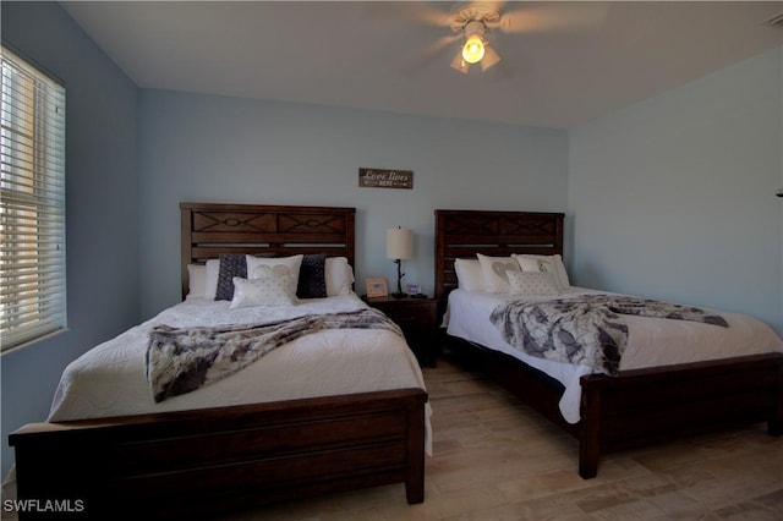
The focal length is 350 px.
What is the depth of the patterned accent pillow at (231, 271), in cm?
284.0
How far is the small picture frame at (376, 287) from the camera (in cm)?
346.3
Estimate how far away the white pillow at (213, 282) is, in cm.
291.2
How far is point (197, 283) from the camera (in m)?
3.00
